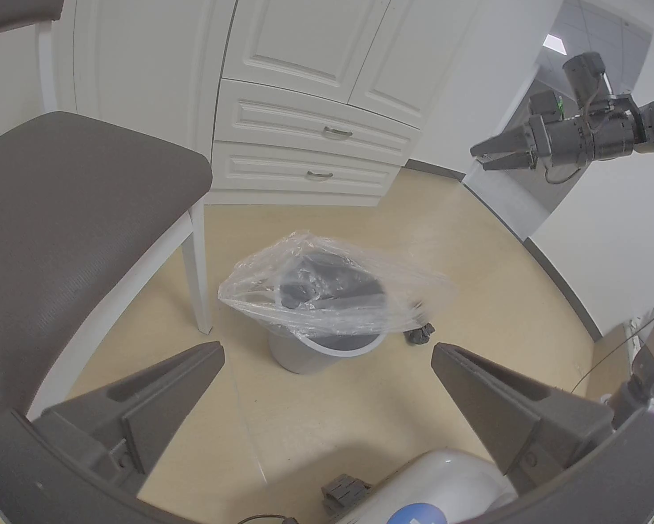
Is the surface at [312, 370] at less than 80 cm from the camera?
Yes.
